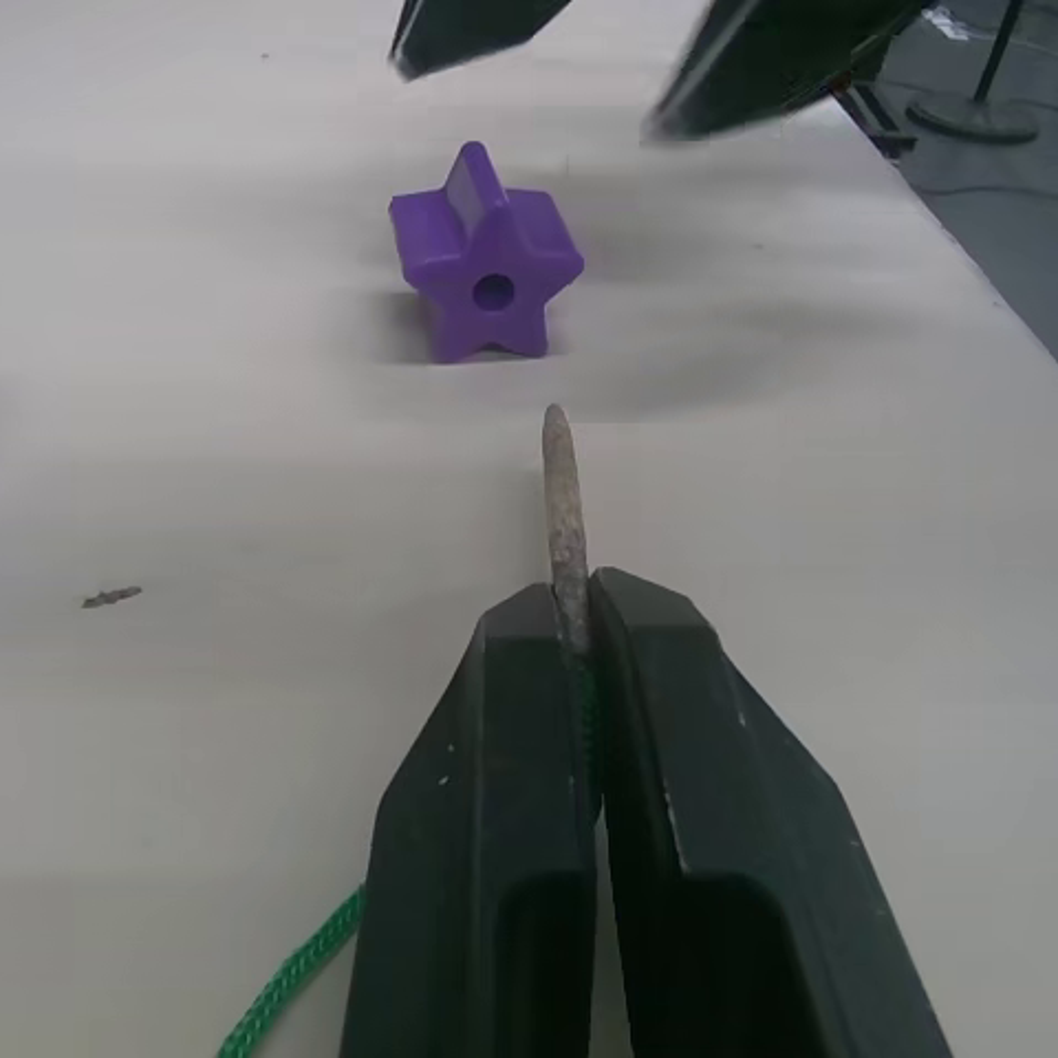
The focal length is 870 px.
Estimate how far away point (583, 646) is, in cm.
9.2
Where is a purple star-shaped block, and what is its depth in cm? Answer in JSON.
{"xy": [490, 254], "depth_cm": 15.2}
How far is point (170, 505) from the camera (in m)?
0.13
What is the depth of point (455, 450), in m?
0.15
